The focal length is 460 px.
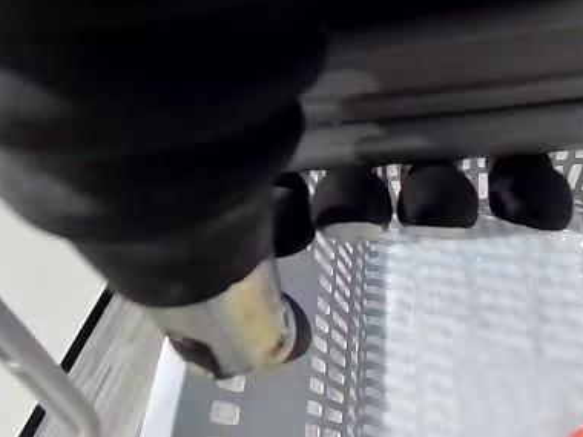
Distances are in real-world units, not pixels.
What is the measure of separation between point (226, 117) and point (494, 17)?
4.3cm

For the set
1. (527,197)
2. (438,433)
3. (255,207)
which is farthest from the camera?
(438,433)

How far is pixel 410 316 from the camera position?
14.25 inches

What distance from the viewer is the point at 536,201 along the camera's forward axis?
96 mm

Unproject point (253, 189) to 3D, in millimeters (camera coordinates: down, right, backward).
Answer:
(-4, -5, -63)

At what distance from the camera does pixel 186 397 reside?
0.191 m

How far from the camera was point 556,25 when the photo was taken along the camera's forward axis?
63mm

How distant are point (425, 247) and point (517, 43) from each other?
33.8cm

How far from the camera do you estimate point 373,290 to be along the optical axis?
380 millimetres

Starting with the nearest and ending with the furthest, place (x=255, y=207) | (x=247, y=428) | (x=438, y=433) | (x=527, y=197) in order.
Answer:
(x=255, y=207) → (x=527, y=197) → (x=247, y=428) → (x=438, y=433)

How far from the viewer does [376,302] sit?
0.374 meters

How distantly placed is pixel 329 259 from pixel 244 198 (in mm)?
261

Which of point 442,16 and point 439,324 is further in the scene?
point 439,324

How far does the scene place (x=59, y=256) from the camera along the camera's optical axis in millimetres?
1647

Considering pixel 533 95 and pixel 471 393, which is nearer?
pixel 533 95

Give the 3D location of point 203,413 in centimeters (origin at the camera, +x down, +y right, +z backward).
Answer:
(8.2, -3.6, -19.8)

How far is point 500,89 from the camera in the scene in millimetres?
74

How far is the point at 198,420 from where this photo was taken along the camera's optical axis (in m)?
0.194

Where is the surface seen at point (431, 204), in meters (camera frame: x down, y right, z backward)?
(-0.003, 0.032, -0.103)

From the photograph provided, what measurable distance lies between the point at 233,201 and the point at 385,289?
1.095ft

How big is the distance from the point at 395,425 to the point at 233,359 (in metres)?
0.278

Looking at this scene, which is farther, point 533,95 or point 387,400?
point 387,400

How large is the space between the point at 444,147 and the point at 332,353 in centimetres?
25.1
